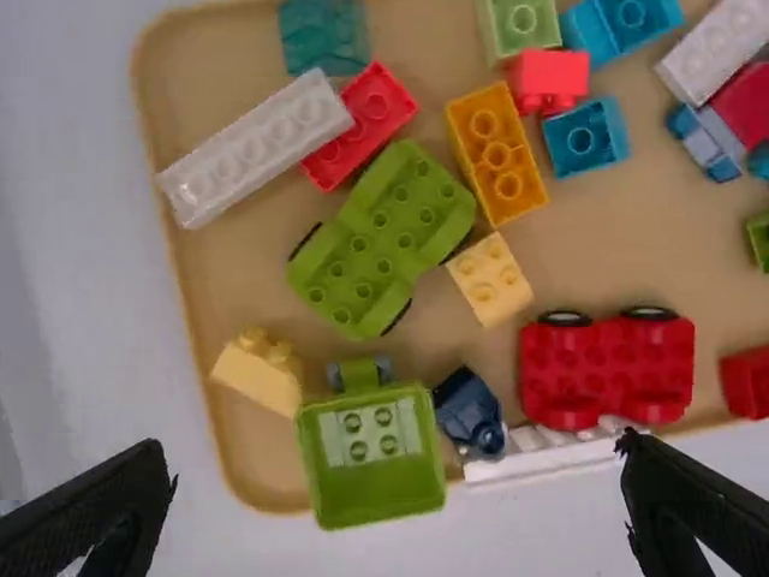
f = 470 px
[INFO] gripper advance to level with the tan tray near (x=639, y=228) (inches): 7.2
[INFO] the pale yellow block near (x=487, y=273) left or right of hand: right
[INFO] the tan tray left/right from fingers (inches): 5.4 right
